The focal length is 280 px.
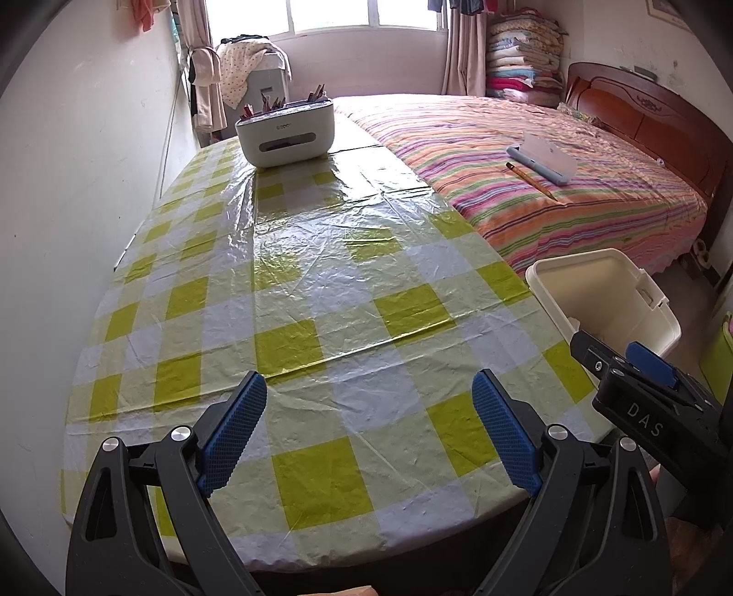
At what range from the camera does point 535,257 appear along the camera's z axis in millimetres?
377

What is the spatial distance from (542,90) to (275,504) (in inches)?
115.39

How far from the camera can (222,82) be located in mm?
1294

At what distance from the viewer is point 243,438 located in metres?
0.087

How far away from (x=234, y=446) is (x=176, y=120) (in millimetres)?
1557

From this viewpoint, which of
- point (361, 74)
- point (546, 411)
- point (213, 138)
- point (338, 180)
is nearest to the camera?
point (546, 411)

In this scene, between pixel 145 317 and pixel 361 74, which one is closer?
pixel 145 317

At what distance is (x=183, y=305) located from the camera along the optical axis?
0.895 ft

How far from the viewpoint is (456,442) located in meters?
0.167

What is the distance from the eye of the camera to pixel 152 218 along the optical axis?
1.475ft

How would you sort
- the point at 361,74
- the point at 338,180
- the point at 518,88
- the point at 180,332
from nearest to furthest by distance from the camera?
1. the point at 180,332
2. the point at 338,180
3. the point at 518,88
4. the point at 361,74

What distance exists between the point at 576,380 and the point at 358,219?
306mm

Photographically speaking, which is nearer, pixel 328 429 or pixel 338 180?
pixel 328 429

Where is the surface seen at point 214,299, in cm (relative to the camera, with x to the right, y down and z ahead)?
(-16.6, -0.2, 27.5)

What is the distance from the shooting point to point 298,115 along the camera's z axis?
1.426 ft

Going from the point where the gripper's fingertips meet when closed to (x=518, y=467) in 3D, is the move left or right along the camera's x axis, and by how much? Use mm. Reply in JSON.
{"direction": "right", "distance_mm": 47}

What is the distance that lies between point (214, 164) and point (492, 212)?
703 millimetres

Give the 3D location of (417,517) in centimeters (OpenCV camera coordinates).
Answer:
(3.0, 13.3, 13.5)

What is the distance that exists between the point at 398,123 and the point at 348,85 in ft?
6.609

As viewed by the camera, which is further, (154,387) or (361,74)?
(361,74)

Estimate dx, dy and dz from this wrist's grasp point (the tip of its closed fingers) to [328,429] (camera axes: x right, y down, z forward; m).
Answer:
(-0.027, 0.054, 0.050)

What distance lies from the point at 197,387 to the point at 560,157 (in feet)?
2.239

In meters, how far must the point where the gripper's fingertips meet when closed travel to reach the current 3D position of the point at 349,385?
0.079

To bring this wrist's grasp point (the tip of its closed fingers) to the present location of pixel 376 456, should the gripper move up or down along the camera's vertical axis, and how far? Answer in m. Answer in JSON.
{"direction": "down", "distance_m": 0.068}

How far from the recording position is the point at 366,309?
25.3cm

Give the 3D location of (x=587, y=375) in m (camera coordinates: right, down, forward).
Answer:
(0.190, 0.064, 0.184)

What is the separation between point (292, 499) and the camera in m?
0.145
